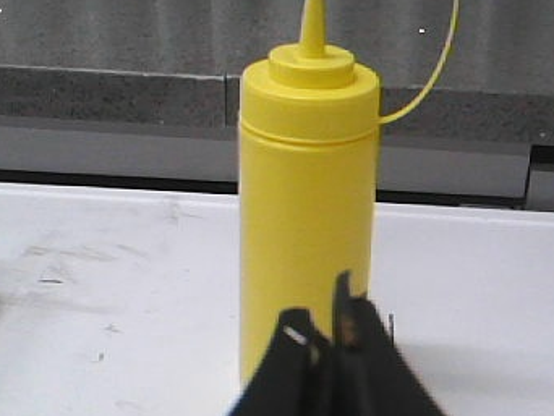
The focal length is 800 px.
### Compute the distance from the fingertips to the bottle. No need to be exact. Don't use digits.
Twenty-two centimetres

